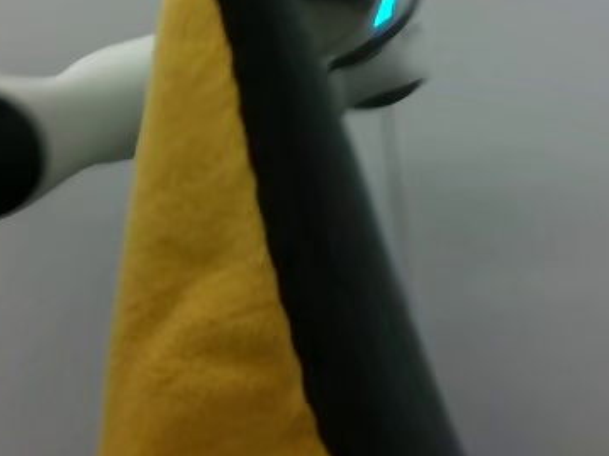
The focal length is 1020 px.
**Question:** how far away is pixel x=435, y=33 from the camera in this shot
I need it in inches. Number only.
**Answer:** 29.6

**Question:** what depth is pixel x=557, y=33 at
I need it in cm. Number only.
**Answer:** 75.7

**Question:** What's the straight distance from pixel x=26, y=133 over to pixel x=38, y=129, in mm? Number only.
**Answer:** 5

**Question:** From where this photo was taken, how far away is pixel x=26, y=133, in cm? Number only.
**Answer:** 39.4

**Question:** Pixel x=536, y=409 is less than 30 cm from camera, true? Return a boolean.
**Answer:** false

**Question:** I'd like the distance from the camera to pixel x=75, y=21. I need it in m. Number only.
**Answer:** 0.739

